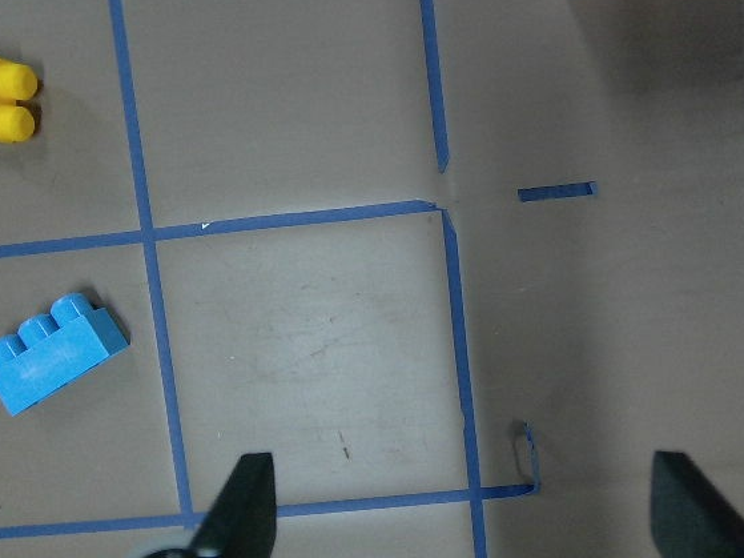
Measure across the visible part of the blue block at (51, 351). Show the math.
Actual size ≈ 6.0 cm
Edge pixels: (29, 318), (71, 381)
Size in pixels = √((71 − 29)² + (381 − 318)²) = 76 px
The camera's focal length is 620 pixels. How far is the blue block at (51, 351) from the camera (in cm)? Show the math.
Distance from the camera = focal length × actual size ÷ size in pixels = 620 × 6.0 ÷ 76 = 48.9 cm
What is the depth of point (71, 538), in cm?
51.9
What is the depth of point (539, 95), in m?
0.48
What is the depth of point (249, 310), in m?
0.50
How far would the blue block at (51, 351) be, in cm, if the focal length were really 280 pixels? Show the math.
Distance from the camera = focal length × actual size ÷ size in pixels = 280 × 6.0 ÷ 76 = 22.1 cm
